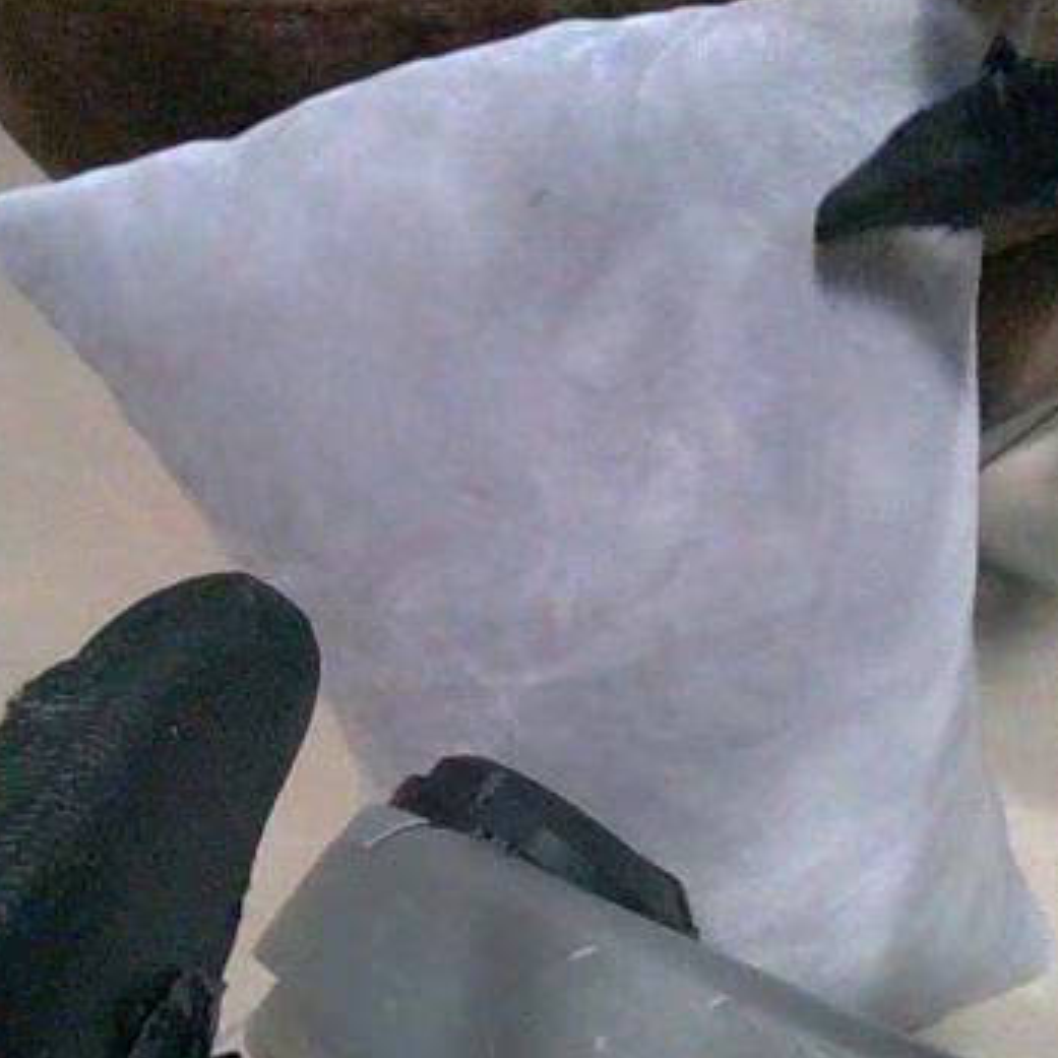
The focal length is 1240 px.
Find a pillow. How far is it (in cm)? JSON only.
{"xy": [501, 364], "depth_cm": 31.1}
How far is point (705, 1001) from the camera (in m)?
0.196
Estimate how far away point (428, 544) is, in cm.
33.4
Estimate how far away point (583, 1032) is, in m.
0.205
